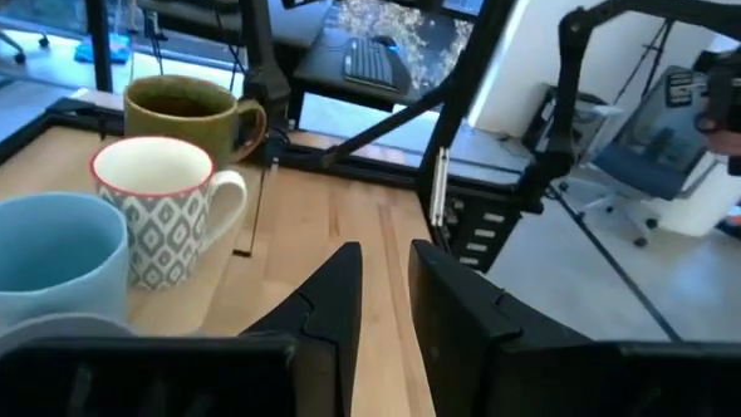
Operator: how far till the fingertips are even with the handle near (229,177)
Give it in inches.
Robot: 8.6 inches
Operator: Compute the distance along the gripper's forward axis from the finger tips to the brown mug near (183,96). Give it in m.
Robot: 0.337 metres
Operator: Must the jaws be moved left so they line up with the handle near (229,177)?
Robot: Yes
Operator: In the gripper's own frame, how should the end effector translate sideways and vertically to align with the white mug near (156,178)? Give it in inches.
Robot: Left 5.9 inches, down 1.4 inches
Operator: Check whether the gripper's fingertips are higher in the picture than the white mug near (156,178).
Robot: No
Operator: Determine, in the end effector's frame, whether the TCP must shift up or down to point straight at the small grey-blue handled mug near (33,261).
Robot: Down
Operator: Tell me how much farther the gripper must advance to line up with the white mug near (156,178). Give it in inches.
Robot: 7.5 inches
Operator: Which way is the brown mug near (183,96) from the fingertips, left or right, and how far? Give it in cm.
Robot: Left 17.8 centimetres
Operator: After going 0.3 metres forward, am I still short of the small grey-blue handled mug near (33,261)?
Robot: No
